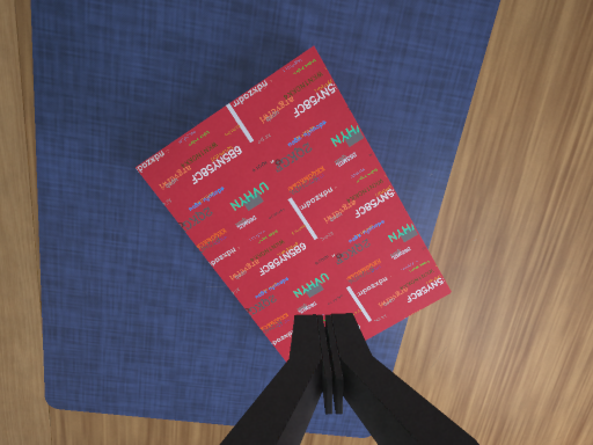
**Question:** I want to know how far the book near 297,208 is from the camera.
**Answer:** 24.9 centimeters.

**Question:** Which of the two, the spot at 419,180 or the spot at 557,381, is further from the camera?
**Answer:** The spot at 557,381.

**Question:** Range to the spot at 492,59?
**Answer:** 25.5 centimeters.

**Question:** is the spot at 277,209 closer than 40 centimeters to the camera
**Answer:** Yes.

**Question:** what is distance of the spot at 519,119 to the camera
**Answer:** 26.8 centimeters.

